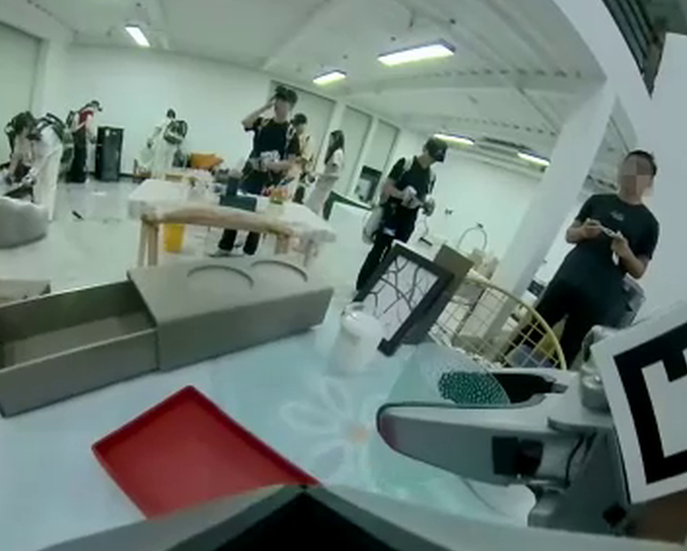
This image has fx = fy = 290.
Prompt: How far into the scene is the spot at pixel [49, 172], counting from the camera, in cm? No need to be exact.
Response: Estimated at 212 cm.

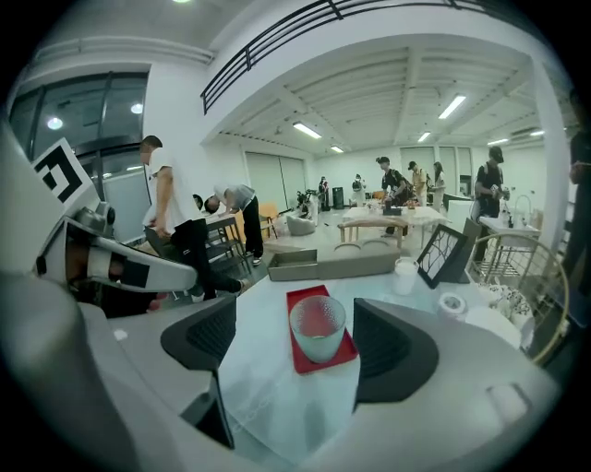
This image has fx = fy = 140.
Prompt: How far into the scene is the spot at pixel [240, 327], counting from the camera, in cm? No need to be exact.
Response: Estimated at 26 cm.

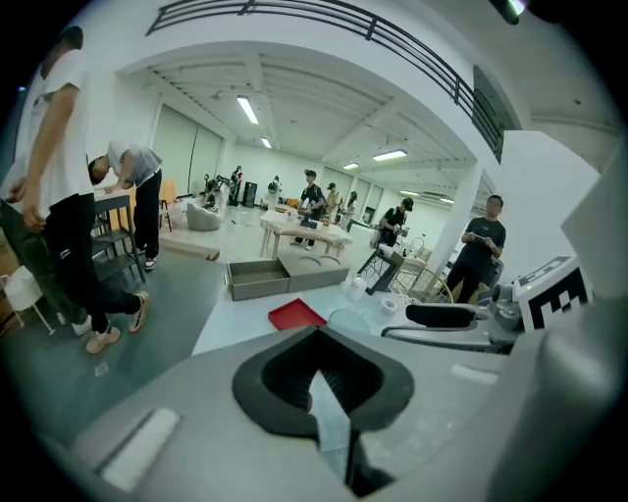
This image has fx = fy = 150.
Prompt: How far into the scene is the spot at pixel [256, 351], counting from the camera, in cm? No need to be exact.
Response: Estimated at 7 cm.

